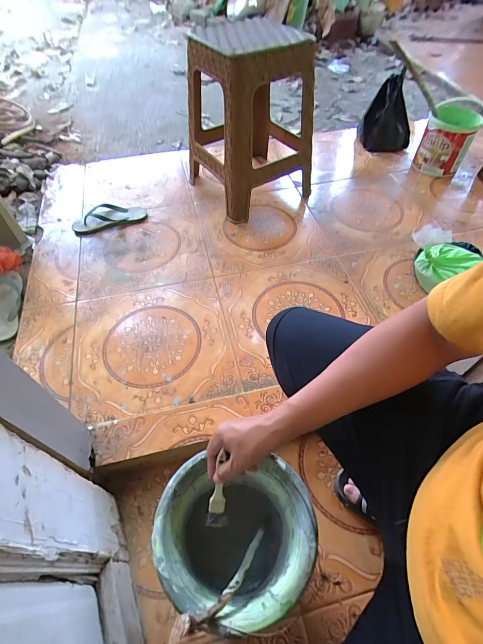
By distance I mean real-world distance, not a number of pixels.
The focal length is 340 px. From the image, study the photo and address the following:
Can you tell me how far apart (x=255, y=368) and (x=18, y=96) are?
2.166 m

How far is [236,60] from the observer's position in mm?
858

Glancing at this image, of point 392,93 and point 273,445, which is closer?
point 273,445

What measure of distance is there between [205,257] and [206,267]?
0.143ft

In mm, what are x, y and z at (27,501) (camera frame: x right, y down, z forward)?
(-226, 189, 361)

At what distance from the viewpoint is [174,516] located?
576 millimetres

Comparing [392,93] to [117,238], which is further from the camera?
[392,93]

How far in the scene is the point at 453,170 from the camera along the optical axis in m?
1.309

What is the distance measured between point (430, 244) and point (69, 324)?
1101 mm

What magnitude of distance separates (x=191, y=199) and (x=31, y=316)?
0.680m

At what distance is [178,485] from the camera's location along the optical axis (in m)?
0.561

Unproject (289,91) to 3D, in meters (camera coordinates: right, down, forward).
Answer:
(0.263, -1.254, 1.859)

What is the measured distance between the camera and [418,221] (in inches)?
46.29

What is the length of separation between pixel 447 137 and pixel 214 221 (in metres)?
0.876

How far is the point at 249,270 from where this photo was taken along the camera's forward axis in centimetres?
103.8

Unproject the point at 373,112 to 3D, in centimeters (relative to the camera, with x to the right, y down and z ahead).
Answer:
(52.5, -83.2, 135.9)

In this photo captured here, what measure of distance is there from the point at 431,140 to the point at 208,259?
3.041 feet

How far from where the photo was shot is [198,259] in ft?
3.485

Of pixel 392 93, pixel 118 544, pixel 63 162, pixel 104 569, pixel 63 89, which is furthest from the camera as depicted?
pixel 63 89

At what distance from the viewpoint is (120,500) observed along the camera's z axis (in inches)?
27.23

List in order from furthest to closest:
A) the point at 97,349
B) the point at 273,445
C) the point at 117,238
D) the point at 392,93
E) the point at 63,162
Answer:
the point at 63,162 > the point at 392,93 > the point at 117,238 > the point at 97,349 > the point at 273,445

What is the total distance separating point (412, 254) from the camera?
1065 millimetres

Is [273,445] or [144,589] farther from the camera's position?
[144,589]
